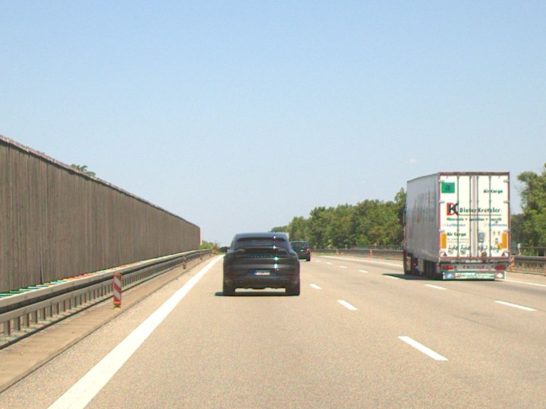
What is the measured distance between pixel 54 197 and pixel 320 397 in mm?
26068

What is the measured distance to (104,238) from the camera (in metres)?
59.9

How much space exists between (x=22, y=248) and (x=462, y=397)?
19.8 metres

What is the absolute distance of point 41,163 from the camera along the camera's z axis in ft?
138

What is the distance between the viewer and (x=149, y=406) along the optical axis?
1839 cm

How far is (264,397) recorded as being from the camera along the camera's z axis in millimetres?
19501

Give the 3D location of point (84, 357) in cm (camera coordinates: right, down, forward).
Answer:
(-242, 194, 2600)

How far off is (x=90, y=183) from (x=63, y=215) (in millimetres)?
7845

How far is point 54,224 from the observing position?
44855 millimetres

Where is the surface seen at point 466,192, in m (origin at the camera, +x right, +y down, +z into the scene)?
(6.89, -0.43, 72.73)

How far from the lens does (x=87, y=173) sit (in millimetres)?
53390

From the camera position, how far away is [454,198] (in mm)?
73039

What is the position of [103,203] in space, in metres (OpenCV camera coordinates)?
(-4.87, -0.02, 58.59)

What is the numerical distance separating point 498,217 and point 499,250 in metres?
1.16

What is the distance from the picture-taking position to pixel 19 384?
19.7 metres

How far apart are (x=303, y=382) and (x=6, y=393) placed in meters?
3.93

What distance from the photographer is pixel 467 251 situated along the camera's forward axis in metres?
72.8
